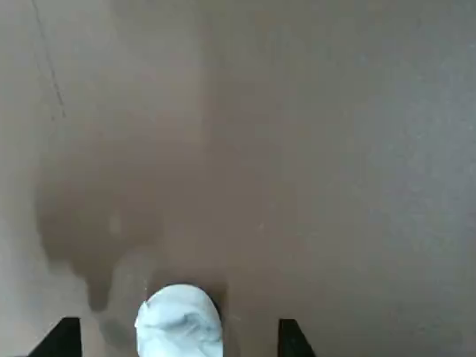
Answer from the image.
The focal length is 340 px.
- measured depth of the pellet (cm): 15
